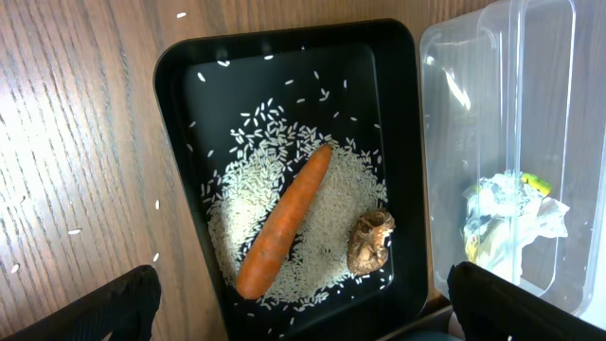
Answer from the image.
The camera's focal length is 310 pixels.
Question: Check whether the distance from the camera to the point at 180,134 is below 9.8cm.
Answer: no

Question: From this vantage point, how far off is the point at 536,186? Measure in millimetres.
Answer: 300mm

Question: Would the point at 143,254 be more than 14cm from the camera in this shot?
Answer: yes

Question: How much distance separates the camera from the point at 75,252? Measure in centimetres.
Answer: 20.6cm

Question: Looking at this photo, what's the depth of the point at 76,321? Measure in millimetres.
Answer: 62mm

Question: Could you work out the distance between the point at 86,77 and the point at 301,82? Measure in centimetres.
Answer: 14.3cm

